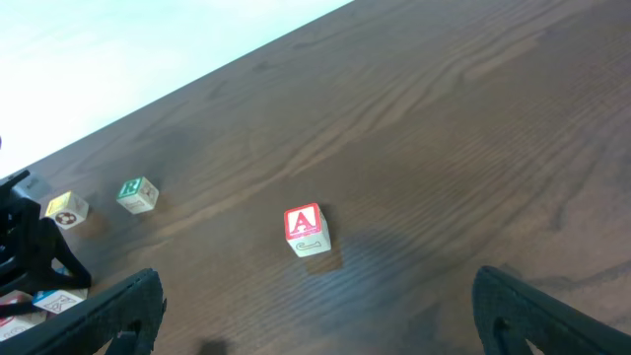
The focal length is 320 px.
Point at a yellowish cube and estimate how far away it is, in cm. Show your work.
Location: (65, 209)
Edge pixels: (53, 199), (82, 221)
Span in the image = √((82 − 53)² + (221 − 199)²) = 36 px
Physical span ≈ 4.3 cm
Distance from the camera = focal length × physical span ÷ span in the image = 320 × 4.3 ÷ 36 = 38.2 cm
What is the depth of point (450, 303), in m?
0.215
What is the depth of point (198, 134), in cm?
45.5
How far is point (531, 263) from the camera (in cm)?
21.5
